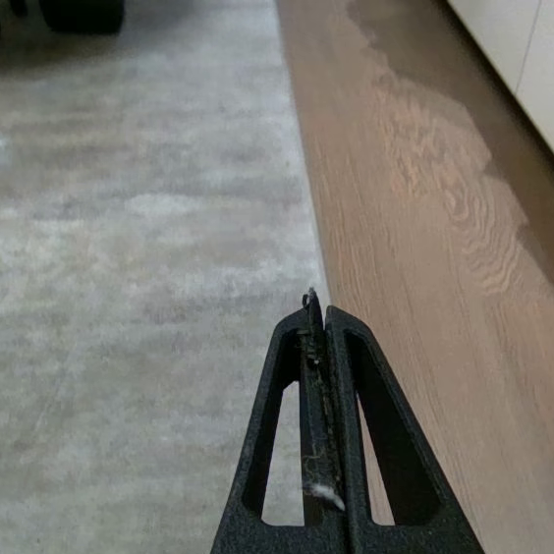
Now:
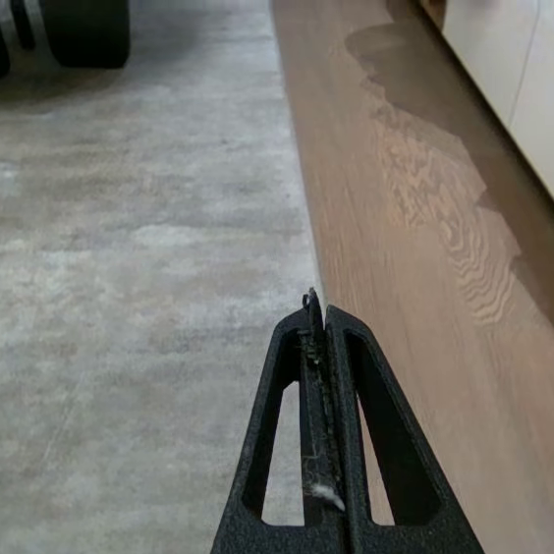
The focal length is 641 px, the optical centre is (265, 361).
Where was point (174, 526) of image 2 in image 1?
[169, 499]
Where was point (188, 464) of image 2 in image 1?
[183, 435]
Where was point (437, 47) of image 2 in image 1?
[442, 14]
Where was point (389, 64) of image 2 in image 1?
[391, 31]
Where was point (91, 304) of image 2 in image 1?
[85, 274]
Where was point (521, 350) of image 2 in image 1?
[527, 320]
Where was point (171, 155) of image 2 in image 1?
[167, 123]
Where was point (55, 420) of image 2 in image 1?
[46, 392]
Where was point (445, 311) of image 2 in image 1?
[449, 281]
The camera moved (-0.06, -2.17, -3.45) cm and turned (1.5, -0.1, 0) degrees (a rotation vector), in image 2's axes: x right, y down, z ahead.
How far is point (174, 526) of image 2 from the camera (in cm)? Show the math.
Match in image 1: (169, 499)
Lens distortion: small
With the camera's turn undone = (169, 499) rotated by (-1.5, 0.1, 0) degrees = (170, 517)
Disparity in y = 517 - 526 = -9 px, too small to triangulate
Estimated depth ≈ 89.9 cm
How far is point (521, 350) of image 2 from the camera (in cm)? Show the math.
Match in image 1: (527, 320)
Lens distortion: small
With the camera's turn undone = (527, 320) rotated by (-1.5, 0.1, 0) degrees = (528, 337)
Disparity in y = 337 - 350 = -13 px
Pixels from centre = 337 - 361 = -24 px
Depth = (focal length * move down - pixels from centre * move ahead) / disparity = (641 * (-2.17) - (-24) * (-3.45)) / (-13) = (-1390.97 - 82.8) / (-13) = -1473.77 / (-13) = 113.4 cm
